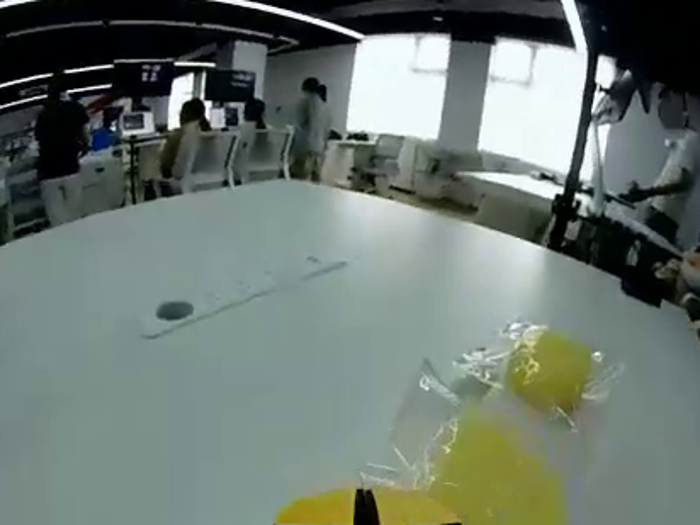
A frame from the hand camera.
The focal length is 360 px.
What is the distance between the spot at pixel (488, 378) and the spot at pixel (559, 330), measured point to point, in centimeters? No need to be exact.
About 17 centimeters, straight-line.
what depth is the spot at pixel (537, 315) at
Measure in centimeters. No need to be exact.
41 centimeters or so.
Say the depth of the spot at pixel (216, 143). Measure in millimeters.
Depth: 2422 millimeters.
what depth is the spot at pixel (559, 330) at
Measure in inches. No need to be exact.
Roughly 15 inches from the viewpoint.
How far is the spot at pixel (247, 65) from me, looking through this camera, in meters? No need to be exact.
5.77 meters or so.
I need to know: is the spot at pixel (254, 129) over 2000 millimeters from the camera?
yes
